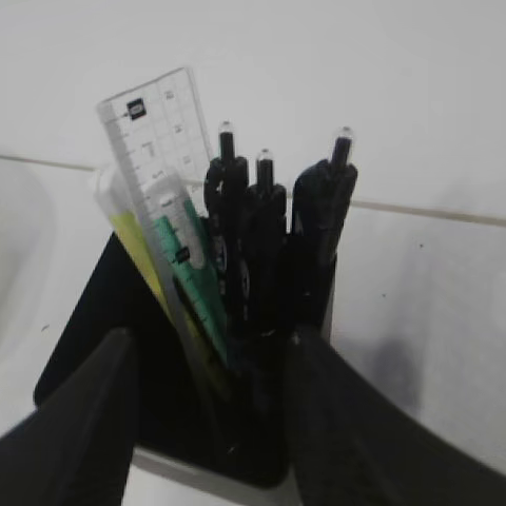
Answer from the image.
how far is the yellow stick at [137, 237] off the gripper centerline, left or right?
I'd say 0.021 m to the left.

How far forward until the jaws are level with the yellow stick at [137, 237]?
Still 0.049 m.

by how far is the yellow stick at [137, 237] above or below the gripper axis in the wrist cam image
0.004 m up in the tool frame.

